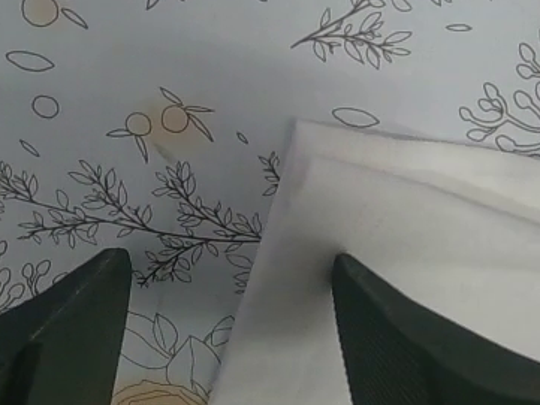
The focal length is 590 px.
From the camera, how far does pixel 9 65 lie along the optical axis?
135 millimetres

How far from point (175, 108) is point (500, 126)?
0.08m

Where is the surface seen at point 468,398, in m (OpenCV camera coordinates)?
(0.021, 0.021, 0.063)

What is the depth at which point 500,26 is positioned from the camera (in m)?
0.14

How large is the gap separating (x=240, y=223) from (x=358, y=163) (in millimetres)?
33

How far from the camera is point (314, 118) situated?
14.3 centimetres

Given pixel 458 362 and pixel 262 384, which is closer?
pixel 458 362

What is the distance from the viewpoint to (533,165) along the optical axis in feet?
0.49

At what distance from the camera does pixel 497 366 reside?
78 mm

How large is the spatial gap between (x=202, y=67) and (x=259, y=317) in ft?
0.22

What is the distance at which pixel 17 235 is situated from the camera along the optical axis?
0.15 meters

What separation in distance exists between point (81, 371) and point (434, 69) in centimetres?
10.2

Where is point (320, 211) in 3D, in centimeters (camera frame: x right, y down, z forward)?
(1.3, 0.2, 15.0)

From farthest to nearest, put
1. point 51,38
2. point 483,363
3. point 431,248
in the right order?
point 431,248, point 51,38, point 483,363

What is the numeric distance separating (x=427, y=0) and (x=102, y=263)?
0.10m

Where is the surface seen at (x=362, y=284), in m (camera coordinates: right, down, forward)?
(0.018, 0.016, 0.118)

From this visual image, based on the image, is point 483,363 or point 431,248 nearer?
point 483,363

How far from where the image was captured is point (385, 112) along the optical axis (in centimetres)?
14.3

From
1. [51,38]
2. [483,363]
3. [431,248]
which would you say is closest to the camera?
[483,363]

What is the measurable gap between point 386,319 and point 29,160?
0.313ft

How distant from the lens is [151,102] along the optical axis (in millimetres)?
140

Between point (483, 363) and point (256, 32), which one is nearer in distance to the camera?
point (483, 363)

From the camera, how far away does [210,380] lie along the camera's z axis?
16.3cm
